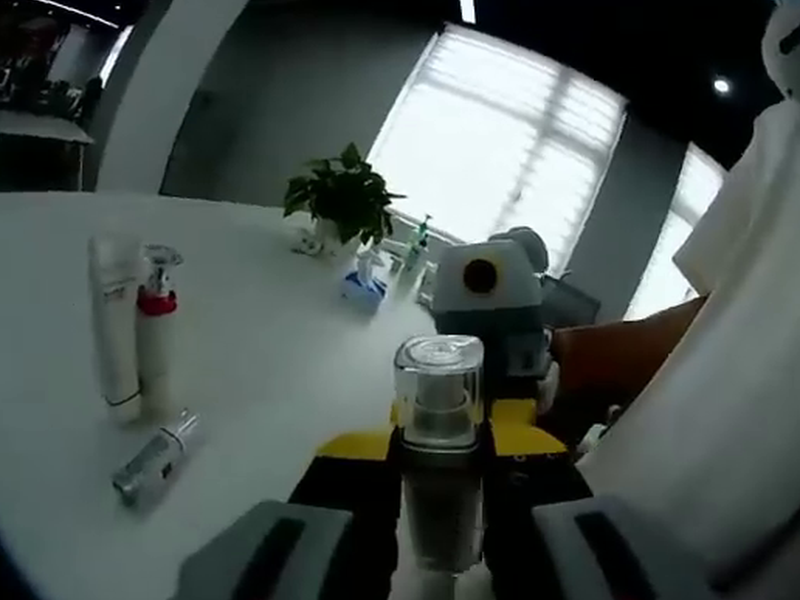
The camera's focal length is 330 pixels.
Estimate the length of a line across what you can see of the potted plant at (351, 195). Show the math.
Actual size ≈ 27.3 cm
Edges: (315, 230), (376, 173)
Apparent size = √((376 − 315)² + (230 − 173)²) = 83 px
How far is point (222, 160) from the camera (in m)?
2.483
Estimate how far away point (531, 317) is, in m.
0.215
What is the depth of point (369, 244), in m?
1.465
